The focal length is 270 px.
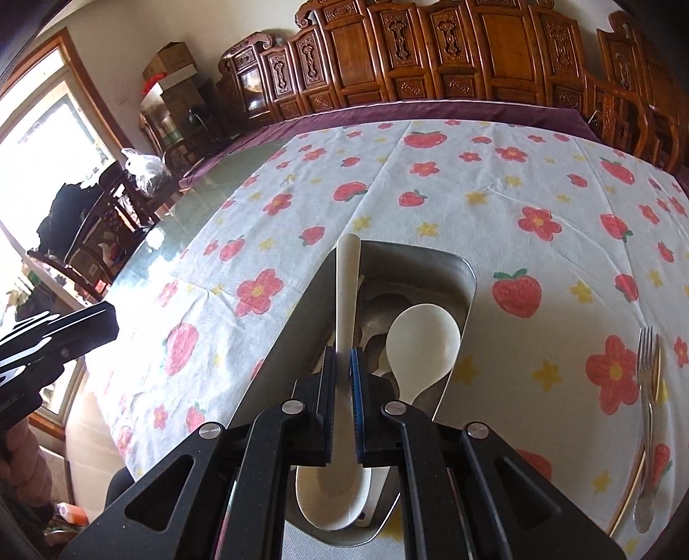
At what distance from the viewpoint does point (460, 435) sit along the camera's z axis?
2.69 inches

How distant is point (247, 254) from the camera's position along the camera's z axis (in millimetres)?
361

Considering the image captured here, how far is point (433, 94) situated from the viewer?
0.86 meters

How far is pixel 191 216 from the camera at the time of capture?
560 mm

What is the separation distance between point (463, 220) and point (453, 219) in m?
0.01

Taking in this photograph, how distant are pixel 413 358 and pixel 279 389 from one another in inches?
4.17

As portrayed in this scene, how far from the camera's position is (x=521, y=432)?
0.14 metres

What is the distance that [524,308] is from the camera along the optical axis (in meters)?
0.19

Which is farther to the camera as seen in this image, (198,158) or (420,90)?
(198,158)

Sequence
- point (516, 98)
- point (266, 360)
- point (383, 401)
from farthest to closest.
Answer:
1. point (516, 98)
2. point (266, 360)
3. point (383, 401)

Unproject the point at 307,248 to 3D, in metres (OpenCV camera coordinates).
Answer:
(-0.043, -0.052, 0.323)

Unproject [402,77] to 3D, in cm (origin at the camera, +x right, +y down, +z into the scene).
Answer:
(26.3, -93.3, 86.3)

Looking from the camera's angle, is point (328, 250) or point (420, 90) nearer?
point (328, 250)

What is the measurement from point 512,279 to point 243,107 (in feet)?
6.00

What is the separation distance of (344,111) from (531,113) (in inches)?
31.90

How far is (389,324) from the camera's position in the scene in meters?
0.22

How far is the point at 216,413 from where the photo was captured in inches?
8.90

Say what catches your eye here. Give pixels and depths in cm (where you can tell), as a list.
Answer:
- white rice paddle (420, 343): 18.2 cm
- fork (648, 366)
- cream ladle (345, 310): 13.3 cm
- metal tray (467, 276): 17.5 cm
